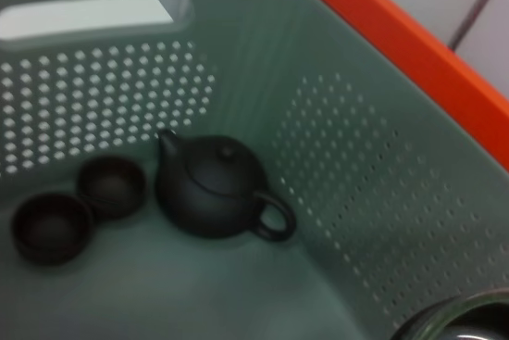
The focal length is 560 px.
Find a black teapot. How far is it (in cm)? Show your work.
Location: (211, 186)
Opposite edges: (223, 236), (229, 138)
Apparent size = √((229 - 223)² + (236 - 138)²) = 98 px
Actual size ≈ 7.1 cm
Depth = focal length · actual size / apparent size = 560 · 7.1 / 98 = 40.6 cm
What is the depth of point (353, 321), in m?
0.386
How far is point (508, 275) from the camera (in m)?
0.280
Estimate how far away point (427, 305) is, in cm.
32.8
